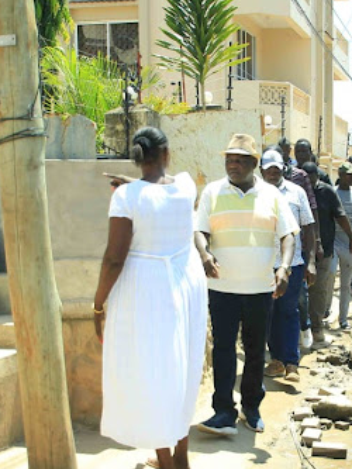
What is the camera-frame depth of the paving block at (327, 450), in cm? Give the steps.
Edge pixels: (311, 448), (347, 452)
True size parallel to the image plane: about 23.3 cm
Apparent size = sqrt((347 - 311)^2 + (452 - 448)^2) = 36 px
Focal length: about 830 px
Distance = focal length * true size / apparent size = 830 * 23.3 / 36 = 537.2 cm
